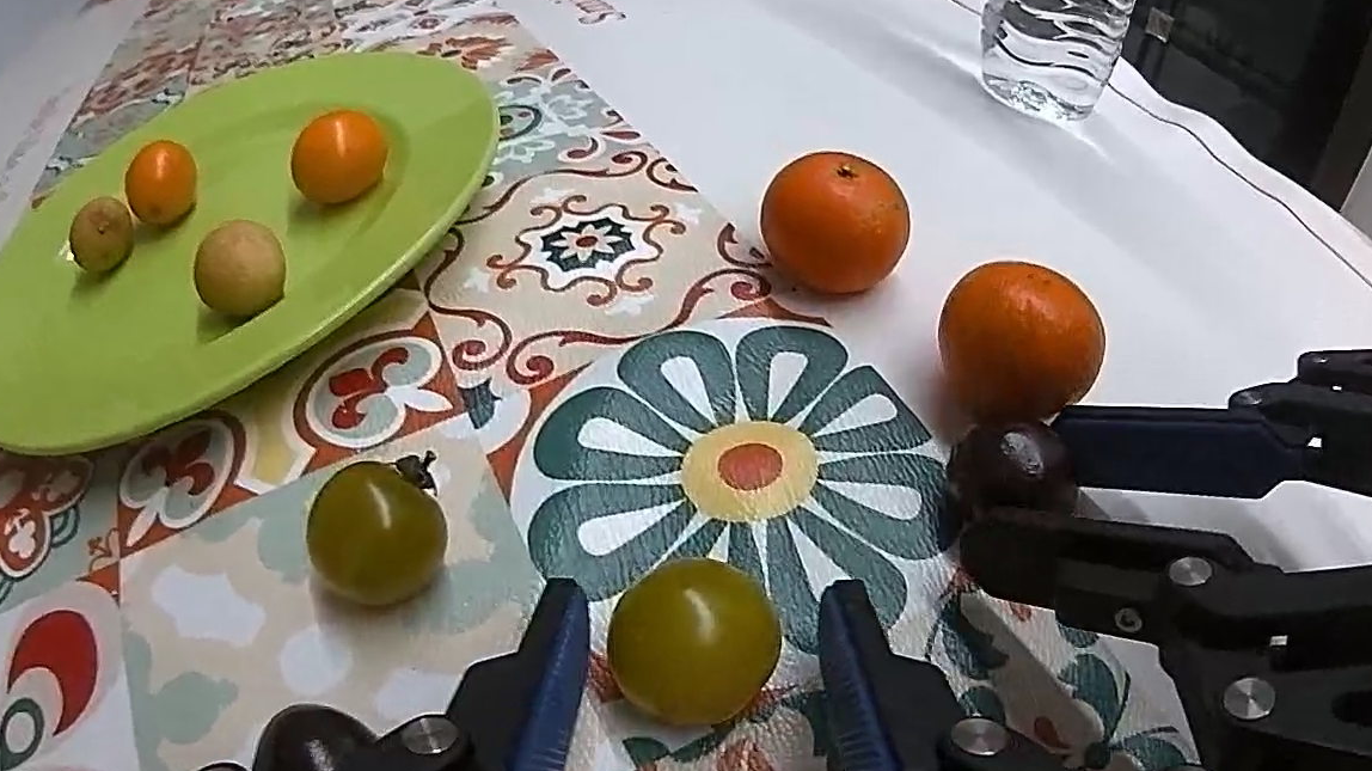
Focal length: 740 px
**Question:** To grasp the green fruit located at (694, 643), what opening width is needed?
**Answer:** approximately 2.6 cm

**Question:** Estimate the camera's range to the green fruit located at (694, 643).
**Answer:** approximately 10.9 cm

**Question:** What's the distance to the green plate located at (97, 384) from the camera position?
**Answer:** approximately 15.4 cm

